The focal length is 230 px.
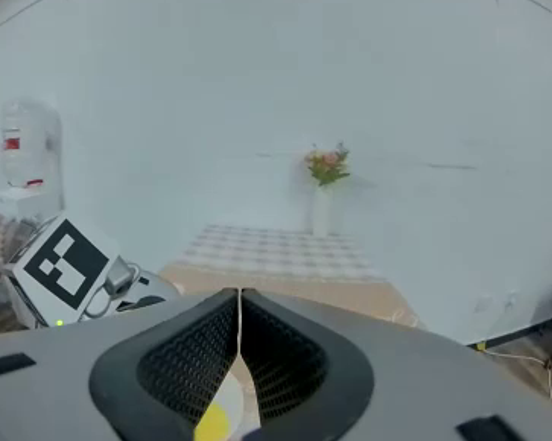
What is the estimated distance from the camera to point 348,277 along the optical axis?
0.605m

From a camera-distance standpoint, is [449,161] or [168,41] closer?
[168,41]

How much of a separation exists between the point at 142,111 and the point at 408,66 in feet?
3.662

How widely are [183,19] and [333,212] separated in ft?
3.347

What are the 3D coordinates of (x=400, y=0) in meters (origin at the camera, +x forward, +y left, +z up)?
(0.630, -0.555, 0.859)

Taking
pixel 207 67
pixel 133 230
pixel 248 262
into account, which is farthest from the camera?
pixel 133 230

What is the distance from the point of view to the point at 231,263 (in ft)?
2.083

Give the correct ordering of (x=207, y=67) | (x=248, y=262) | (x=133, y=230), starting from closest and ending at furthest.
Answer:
(x=248, y=262) → (x=207, y=67) → (x=133, y=230)

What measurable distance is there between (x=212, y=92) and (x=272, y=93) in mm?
240

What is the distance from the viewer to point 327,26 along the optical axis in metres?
0.683

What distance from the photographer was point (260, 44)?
27.98 inches

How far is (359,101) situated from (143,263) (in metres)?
1.180

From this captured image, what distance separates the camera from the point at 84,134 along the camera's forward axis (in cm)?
82.9

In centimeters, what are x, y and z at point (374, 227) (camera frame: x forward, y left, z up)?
(91.3, -39.7, -3.5)

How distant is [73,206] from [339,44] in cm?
146.9

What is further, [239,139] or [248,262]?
[239,139]

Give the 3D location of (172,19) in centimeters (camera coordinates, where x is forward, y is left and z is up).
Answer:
(67.0, 42.3, 83.6)

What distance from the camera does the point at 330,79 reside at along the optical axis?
29.49 inches

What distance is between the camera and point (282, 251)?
738 millimetres

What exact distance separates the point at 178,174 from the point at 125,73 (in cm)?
53.2

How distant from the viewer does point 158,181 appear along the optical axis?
884 millimetres

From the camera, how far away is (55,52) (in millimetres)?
689

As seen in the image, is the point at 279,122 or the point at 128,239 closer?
the point at 279,122
